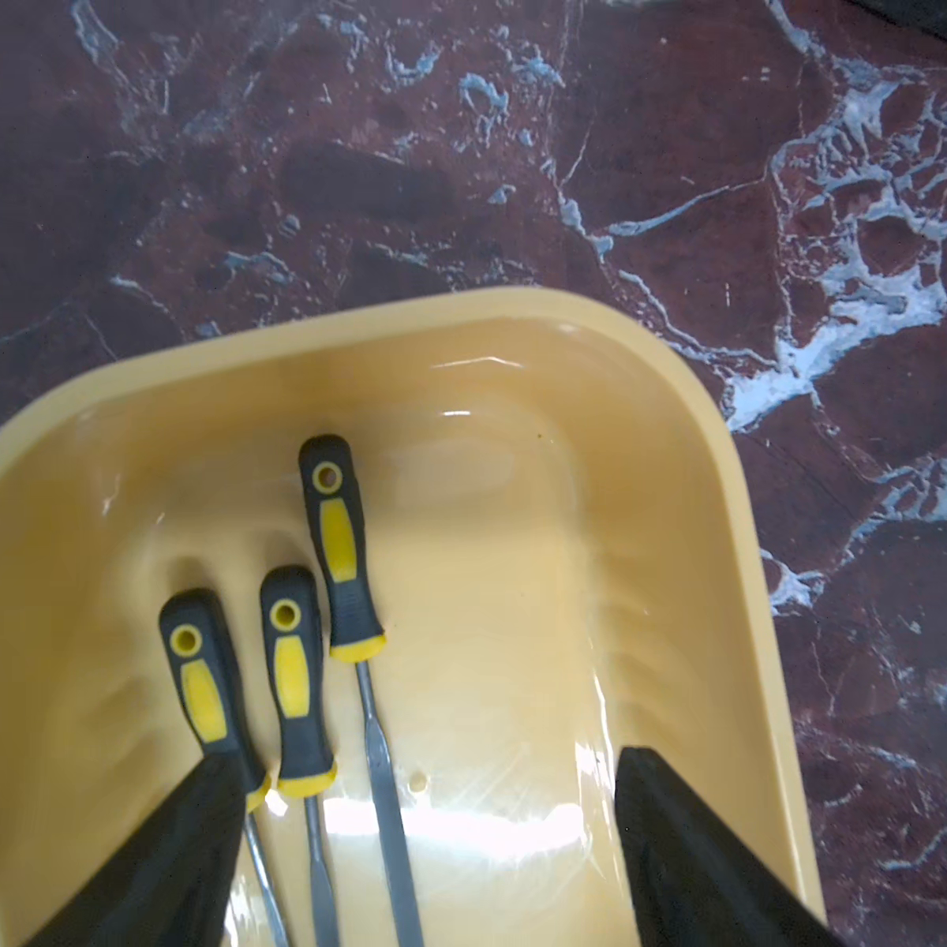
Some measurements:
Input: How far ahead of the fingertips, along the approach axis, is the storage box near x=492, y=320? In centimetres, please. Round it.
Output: 5
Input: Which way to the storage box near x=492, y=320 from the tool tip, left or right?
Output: right
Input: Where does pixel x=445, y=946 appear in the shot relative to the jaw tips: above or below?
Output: below
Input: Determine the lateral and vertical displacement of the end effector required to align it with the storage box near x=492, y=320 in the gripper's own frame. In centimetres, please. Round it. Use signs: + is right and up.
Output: 1, 7
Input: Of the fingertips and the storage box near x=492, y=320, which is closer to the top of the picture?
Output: the storage box near x=492, y=320
